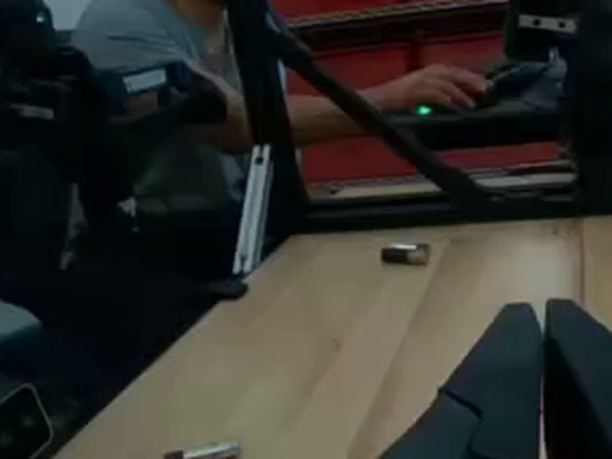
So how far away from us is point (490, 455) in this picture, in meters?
0.060

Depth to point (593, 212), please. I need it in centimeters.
70.2

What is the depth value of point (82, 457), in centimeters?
46.9

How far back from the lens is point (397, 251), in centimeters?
68.8

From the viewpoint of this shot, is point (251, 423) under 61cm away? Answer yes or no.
yes

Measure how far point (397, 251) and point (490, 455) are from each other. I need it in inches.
24.9

